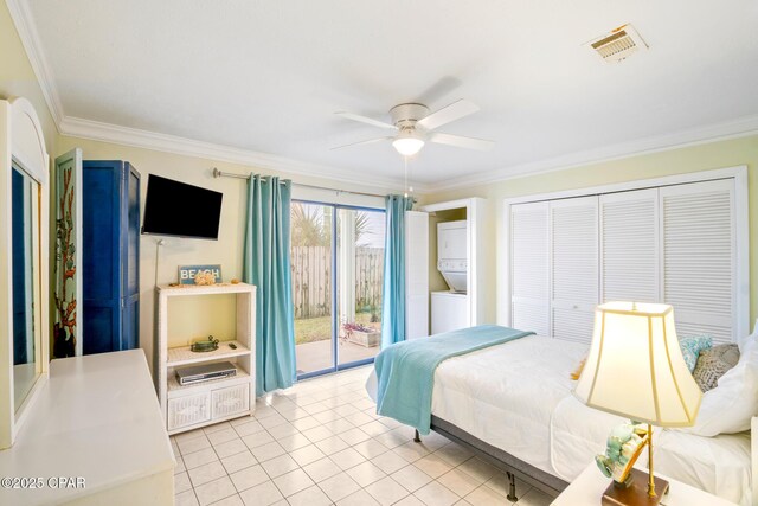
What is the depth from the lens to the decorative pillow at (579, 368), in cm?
223.0
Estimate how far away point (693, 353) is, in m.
2.133
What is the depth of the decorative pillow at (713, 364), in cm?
192.9
